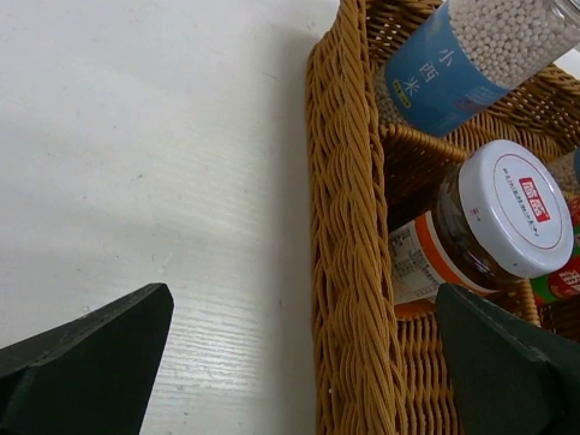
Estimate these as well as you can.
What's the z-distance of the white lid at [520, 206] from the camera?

19.0 cm.

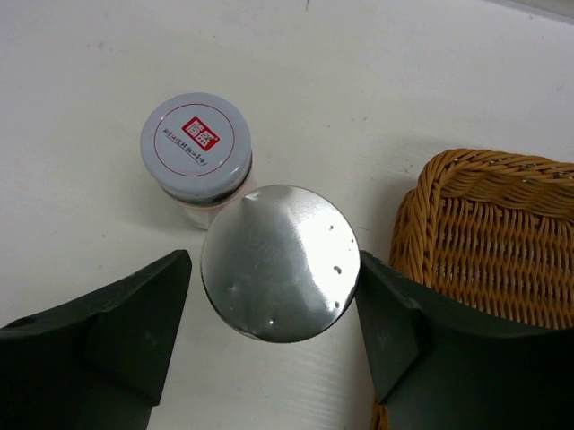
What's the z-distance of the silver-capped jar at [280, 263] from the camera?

12.3 cm.

